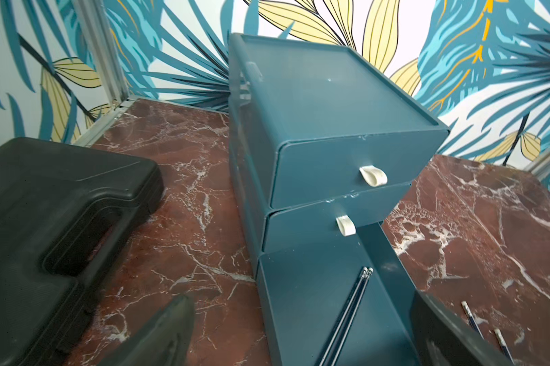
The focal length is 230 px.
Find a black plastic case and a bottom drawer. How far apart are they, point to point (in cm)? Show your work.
Black plastic case: pixel (63, 199), depth ≈ 26.0 cm
Bottom drawer: pixel (308, 274), depth ≈ 32.6 cm
Offset across the image ≈ 30.1 cm
Depth offset = 32.6 - 26.0 = 6.6 cm
Total distance = √(offset across the image² + depth offset²) = √(30.1² + 6.6²) = 30.8 cm
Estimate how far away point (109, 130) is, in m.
0.436
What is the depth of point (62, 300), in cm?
20.5
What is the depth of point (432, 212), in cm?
48.1
